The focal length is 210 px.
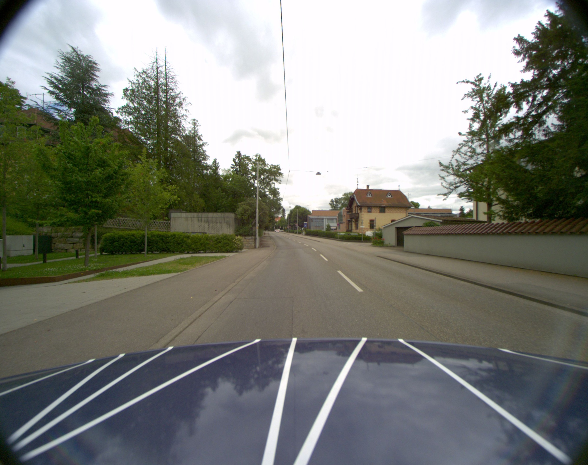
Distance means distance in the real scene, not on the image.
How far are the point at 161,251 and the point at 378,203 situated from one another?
4167 cm

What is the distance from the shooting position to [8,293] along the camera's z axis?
6493 mm

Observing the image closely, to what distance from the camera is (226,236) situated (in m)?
16.2

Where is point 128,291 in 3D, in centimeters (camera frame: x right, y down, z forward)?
(-477, 162, 592)

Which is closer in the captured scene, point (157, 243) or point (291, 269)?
point (291, 269)

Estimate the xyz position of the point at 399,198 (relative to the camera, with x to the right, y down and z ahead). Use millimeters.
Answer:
(23901, -8272, 47210)

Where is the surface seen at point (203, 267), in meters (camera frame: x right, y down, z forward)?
(-4.43, 1.60, 9.99)

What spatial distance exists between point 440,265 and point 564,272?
391 centimetres

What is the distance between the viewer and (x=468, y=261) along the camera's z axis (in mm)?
9944

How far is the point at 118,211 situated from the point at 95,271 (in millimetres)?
2791

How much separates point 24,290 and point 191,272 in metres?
5.00

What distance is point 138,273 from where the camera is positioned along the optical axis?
834 centimetres

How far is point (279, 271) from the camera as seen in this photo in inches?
368

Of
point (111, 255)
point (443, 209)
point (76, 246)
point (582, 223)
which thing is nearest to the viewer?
point (582, 223)

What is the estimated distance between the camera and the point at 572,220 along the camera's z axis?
7425 millimetres

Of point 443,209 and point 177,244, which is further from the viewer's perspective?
point 443,209

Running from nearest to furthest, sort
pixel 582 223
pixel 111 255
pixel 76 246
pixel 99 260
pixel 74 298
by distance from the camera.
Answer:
pixel 74 298 → pixel 582 223 → pixel 99 260 → pixel 111 255 → pixel 76 246

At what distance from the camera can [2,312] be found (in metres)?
4.32

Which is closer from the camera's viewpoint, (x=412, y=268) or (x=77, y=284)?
(x=77, y=284)

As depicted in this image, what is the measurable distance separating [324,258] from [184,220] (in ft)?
45.6

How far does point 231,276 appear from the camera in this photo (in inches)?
319

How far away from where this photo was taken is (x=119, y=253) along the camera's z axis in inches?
591

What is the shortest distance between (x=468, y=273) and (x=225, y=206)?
40614mm
